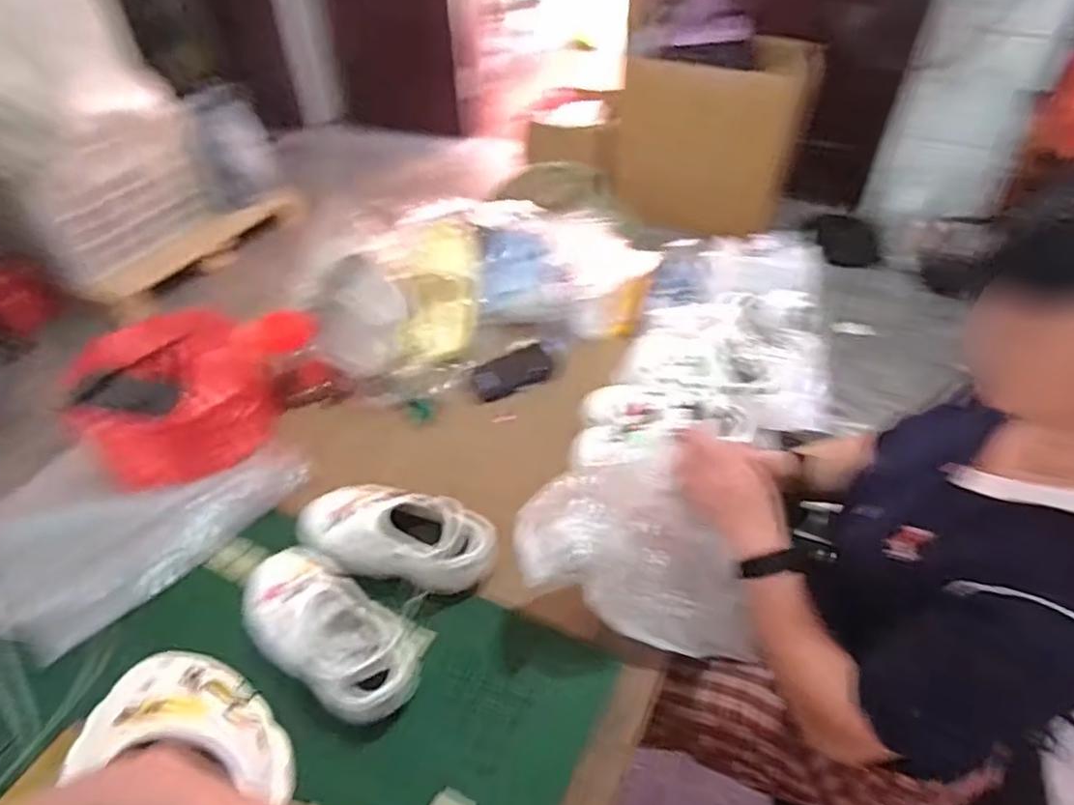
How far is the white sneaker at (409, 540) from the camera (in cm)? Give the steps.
Opposite edges: (299, 513), (494, 560)
True size parallel to the image plane ≈ 26.7 cm
Apparent size = sqrt((494 - 299)^2 + (560 - 513)^2) = 201 px
Focal length ≈ 650 px
Distance = focal length * true size / apparent size = 650 * 26.7 / 201 = 86.3 cm
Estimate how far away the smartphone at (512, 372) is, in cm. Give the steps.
Opposite edges: (467, 389), (555, 354)
True size parallel to the image plane ≈ 16.8 cm
Apparent size = sqrt((555 - 467)^2 + (389 - 354)^2) = 95 px
Distance = focal length * true size / apparent size = 650 * 16.8 / 95 = 114.9 cm
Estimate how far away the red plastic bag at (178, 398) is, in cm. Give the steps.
Opposite edges: (65, 417), (324, 369)
True size parallel to the image plane ≈ 42.0 cm
Apparent size = sqrt((324 - 65)^2 + (417 - 369)^2) = 263 px
Distance = focal length * true size / apparent size = 650 * 42.0 / 263 = 103.8 cm
